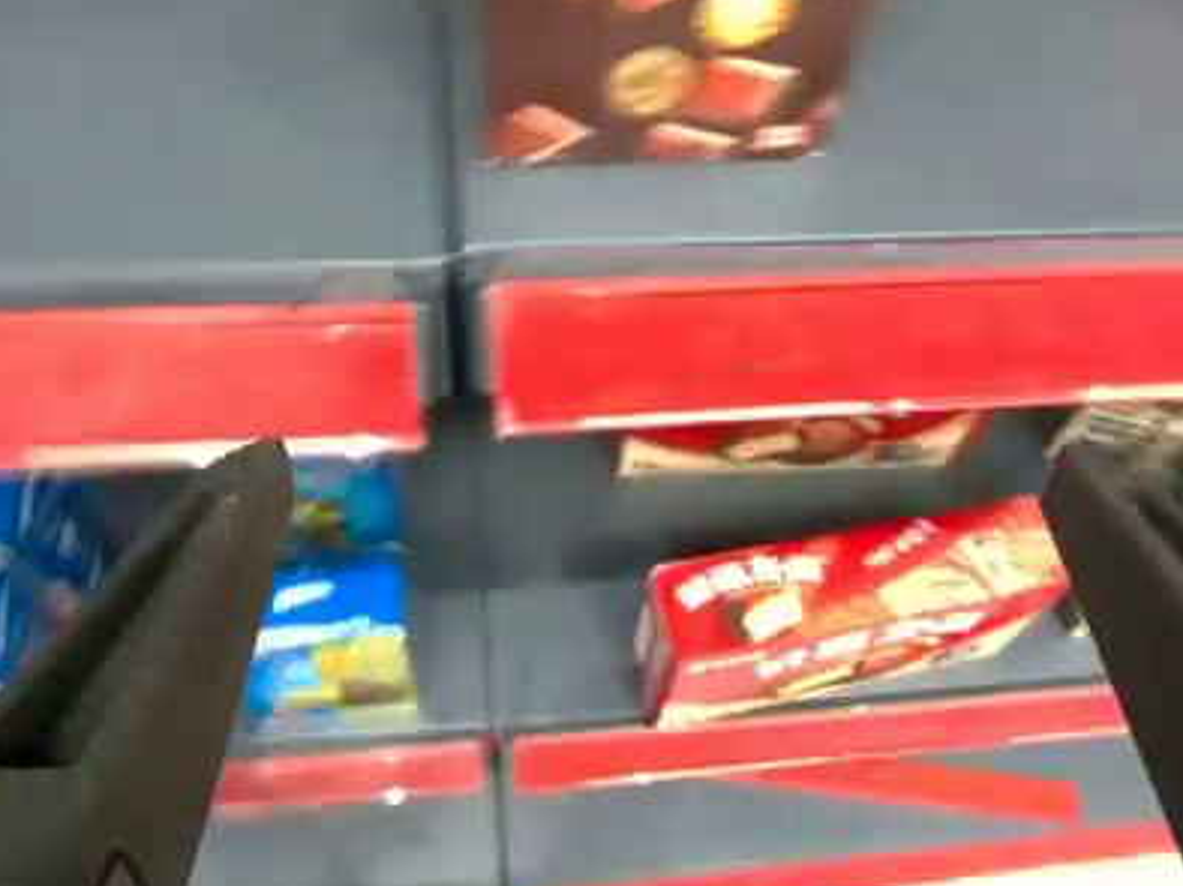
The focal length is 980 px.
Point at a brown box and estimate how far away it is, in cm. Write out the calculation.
Position in the image: (659, 64)
Edges: (484, 64), (848, 64)
Apparent size = 848 - 484 = 364 px
True size ≈ 8.7 cm
Distance = focal length · true size / apparent size = 980 · 8.7 / 364 = 23.4 cm
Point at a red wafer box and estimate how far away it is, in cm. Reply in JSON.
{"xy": [779, 623], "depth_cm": 53.0}
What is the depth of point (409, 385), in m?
0.247
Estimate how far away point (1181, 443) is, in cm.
62.7
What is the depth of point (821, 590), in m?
0.541
